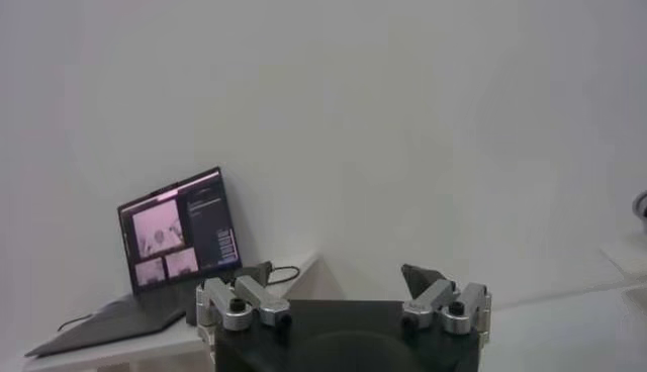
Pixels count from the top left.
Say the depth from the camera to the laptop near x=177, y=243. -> 35.0 in
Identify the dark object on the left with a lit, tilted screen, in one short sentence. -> It is an open laptop.
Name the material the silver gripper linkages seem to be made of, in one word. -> Metal
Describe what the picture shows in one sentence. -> A black gripper with silver linkages is in the foreground, with an open laptop on a white surface to the left and a plain pale wall behind.
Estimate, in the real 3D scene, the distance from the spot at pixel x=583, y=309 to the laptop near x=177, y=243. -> 35.1 in
